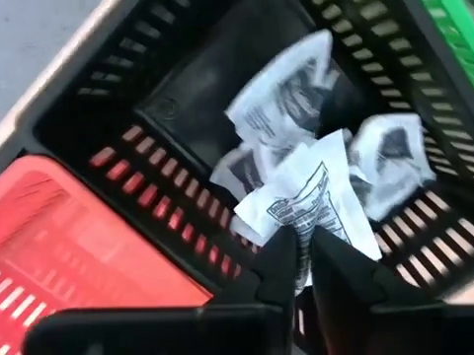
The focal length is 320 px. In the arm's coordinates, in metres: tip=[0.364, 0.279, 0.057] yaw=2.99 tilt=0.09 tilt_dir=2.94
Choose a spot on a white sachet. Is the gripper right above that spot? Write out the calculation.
White sachet: pixel (312, 201)
Spot straight below the gripper: (282, 184)
Error right in the picture ~ 0.003 m
Error up in the picture ~ 0.014 m, after correcting for the viewing angle (in raw pixels, the point is below the landing spot)
Picture right, in the arm's axes = (cos(yaw), sin(yaw)) = (cos(2.99), sin(2.99)) = (-0.989, 0.151)
Picture up, in the arm's axes = (-sin(yaw), cos(yaw)) = (-0.151, -0.989)
Move = error right * picture right + error up * picture up = 0.003 * (-0.989, 0.151) + 0.014 * (-0.151, -0.989) = (-0.005, -0.013) m
Goal = tip + move = (0.364, 0.279) + (-0.005, -0.013) = (0.359, 0.266) m
Length of the move = sqrt((-0.005)**2 + (-0.013)**2) = 0.014 m
Lined up (within 0.02 m)? 0.014 < 0.02, so yes
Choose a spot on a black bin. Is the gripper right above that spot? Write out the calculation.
Black bin: pixel (129, 99)
Spot straight below the gripper: (282, 184)
Error right in the picture ~ -0.063 m
Error up in the picture ~ 0.043 m
Picture right, in the arm's axes = (cos(yaw), sin(yaw)) = (cos(2.99), sin(2.99)) = (-0.989, 0.151)
Picture up, in the arm's axes = (-sin(yaw), cos(yaw)) = (-0.151, -0.989)
Move = error right * picture right + error up * picture up = -0.063 * (-0.989, 0.151) + 0.043 * (-0.151, -0.989) = (0.056, -0.052) m
Goal = tip + move = (0.364, 0.279) + (0.056, -0.052) = (0.420, 0.227) m
Length of the move = sqrt(0.056**2 + (-0.052)**2) = 0.076 m
Lined up (within 0.02 m)? 0.076 >= 0.02, so no
